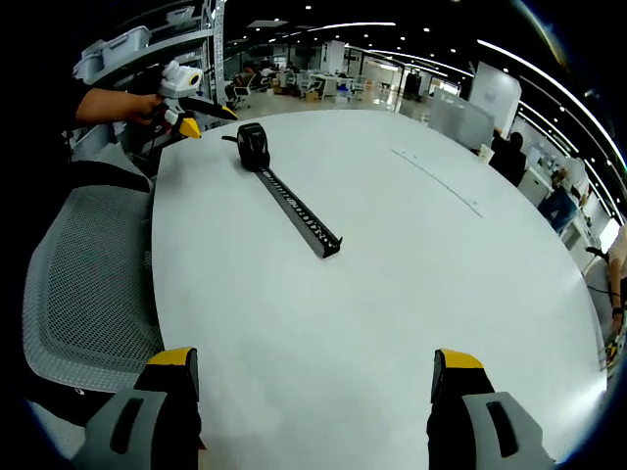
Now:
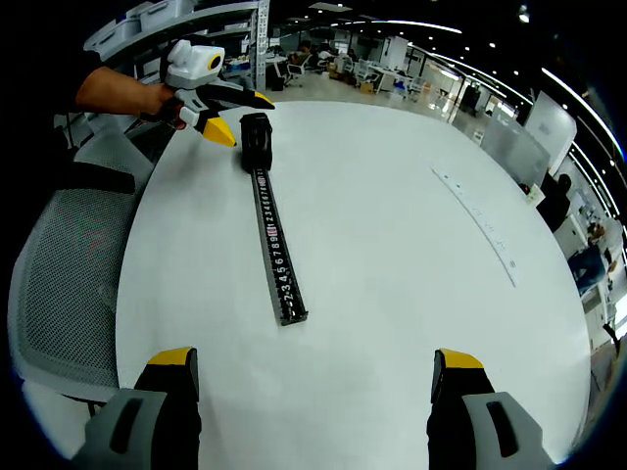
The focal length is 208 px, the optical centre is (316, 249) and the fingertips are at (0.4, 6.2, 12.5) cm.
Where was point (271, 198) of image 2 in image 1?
[285, 187]
